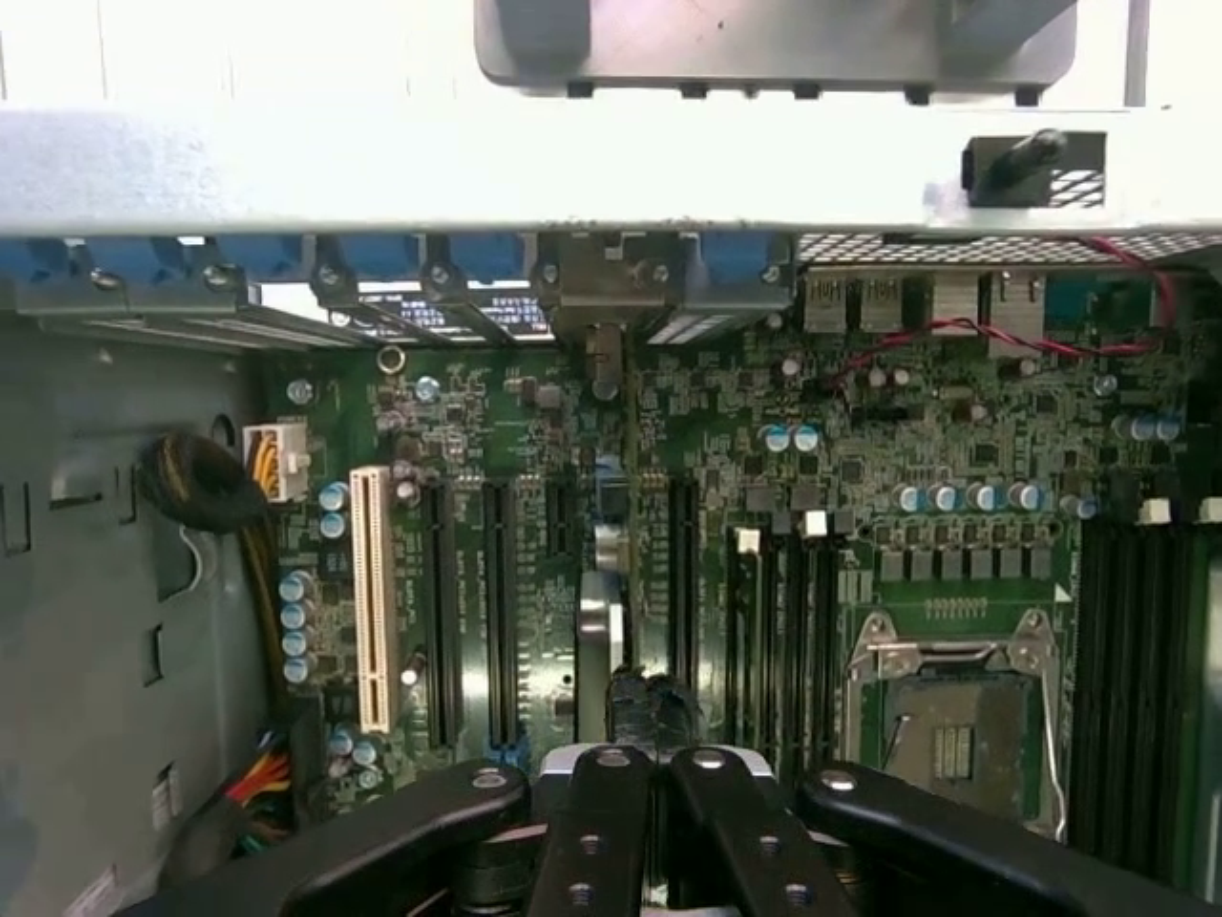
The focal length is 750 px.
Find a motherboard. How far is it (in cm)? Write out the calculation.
Location: (833, 539)
Endpoints: (281, 544), (1082, 573)
Apparent size = √((1082 - 281)² + (573 - 544)²) = 802 px
Real size ≈ 27.5 cm
Depth = focal length · real size / apparent size = 750 · 27.5 / 802 = 25.7 cm
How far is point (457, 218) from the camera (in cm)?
9.8
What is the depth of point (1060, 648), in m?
0.263
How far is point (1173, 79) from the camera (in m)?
0.266
